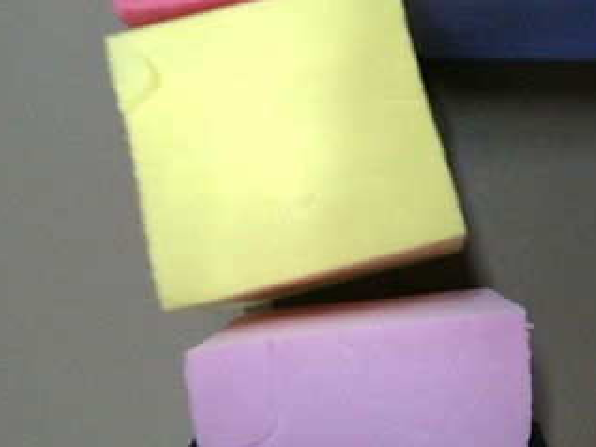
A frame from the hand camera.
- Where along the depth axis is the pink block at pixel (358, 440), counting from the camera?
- ~13.2 centimeters
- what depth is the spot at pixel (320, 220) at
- ~14.9 centimeters
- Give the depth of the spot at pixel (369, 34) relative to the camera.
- ~15.1 centimeters
